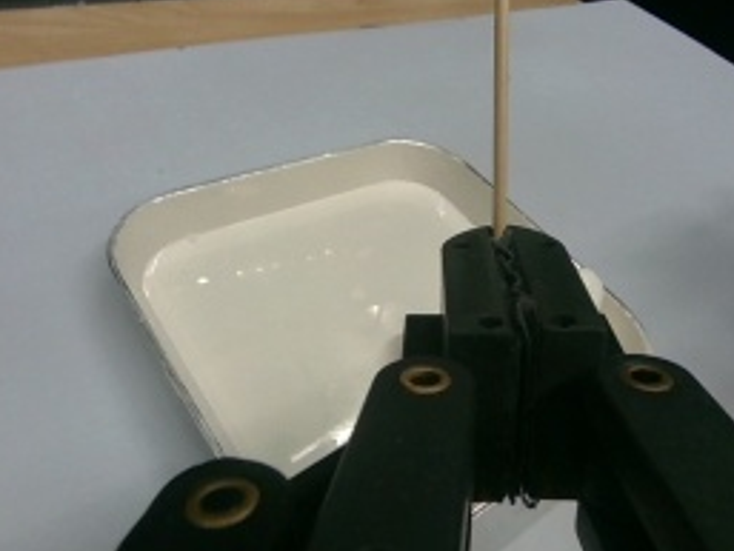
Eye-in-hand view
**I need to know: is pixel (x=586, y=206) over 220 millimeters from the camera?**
Yes

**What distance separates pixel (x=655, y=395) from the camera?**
64 millimeters

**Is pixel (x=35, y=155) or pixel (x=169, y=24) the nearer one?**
Pixel (x=35, y=155)

